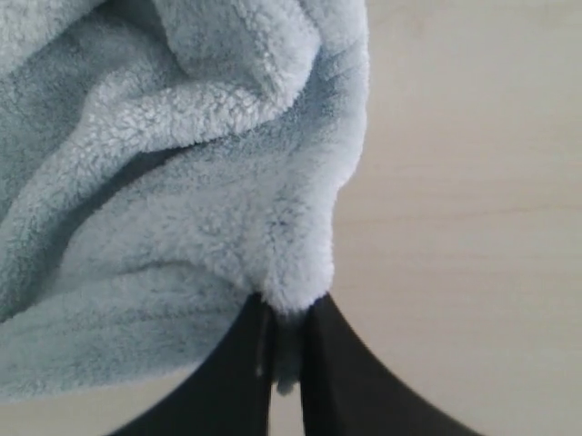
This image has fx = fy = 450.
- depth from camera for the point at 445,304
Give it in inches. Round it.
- 7 in
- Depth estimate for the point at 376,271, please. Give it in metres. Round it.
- 0.17 m
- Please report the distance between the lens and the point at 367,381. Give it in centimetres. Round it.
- 7 cm
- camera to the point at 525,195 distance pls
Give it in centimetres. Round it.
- 16 cm
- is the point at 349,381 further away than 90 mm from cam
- no
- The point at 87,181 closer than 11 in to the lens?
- yes
